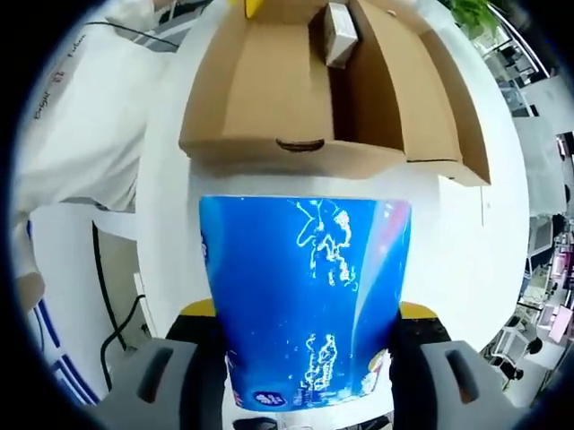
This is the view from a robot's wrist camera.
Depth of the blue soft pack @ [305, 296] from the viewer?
Its depth is about 0.063 metres.

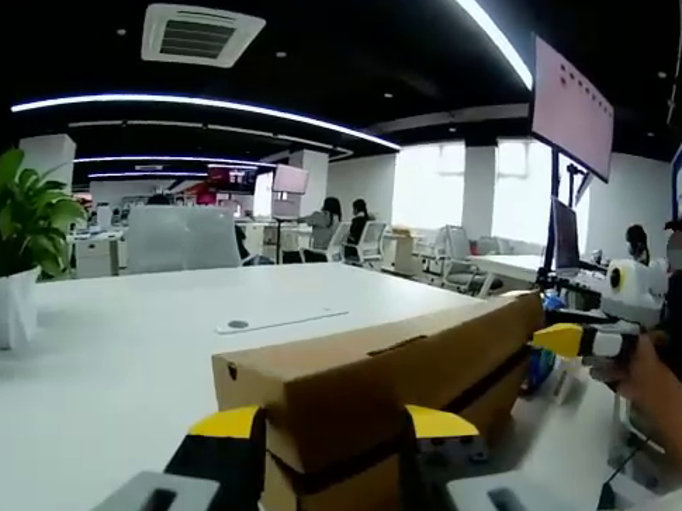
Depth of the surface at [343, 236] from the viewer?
Its depth is about 3.311 metres.

